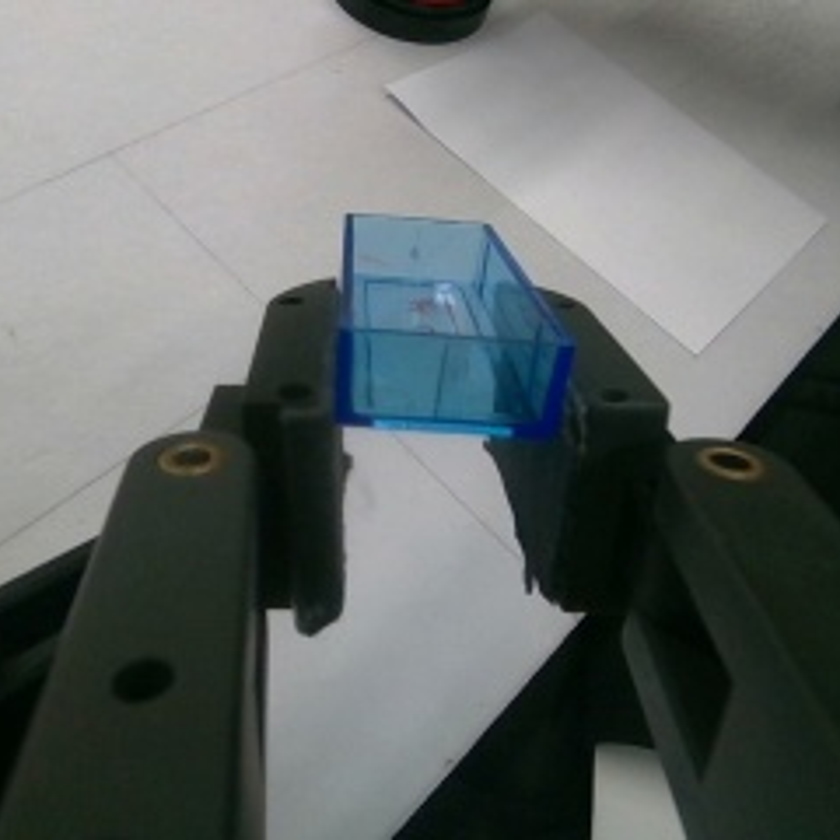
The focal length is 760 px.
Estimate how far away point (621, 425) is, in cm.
8.7
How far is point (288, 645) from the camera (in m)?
0.179
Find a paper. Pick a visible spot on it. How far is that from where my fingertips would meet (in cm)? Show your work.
Where the fingertips would meet: at (401, 387), depth ≈ 10.8 cm
Paper: at (649, 197), depth ≈ 28.4 cm
Ahead = object depth - fingertip depth = 28.4 - 10.8 = 17.6 cm
Right of the fingertips ≈ 10.1 cm
Down from the fingertips ≈ -7.9 cm
Distance = sqrt(ahead^2 + right^2 + down^2) = sqrt(17.6^2 + 10.1^2 + (-7.9)^2) = 21.8 cm
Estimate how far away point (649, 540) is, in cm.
8.6
